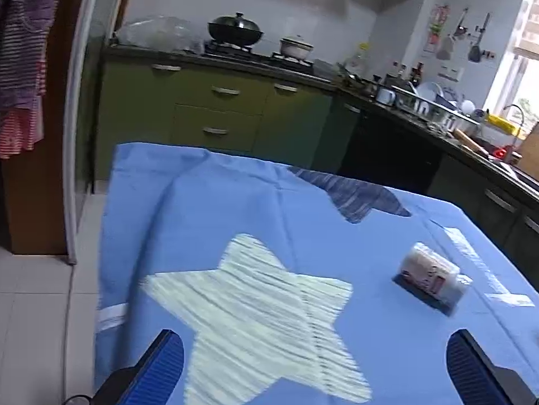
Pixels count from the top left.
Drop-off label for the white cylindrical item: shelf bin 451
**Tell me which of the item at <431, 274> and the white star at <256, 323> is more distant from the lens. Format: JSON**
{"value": "item at <431, 274>"}

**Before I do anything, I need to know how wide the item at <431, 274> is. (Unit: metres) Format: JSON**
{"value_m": 0.046}

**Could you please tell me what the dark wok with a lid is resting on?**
The gas stove

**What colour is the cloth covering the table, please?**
The cloth is mostly blue.

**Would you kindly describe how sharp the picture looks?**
The image is somewhat soft and blurry, with little fine detail.

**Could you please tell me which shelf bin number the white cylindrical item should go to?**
It should go to shelf bin 451.

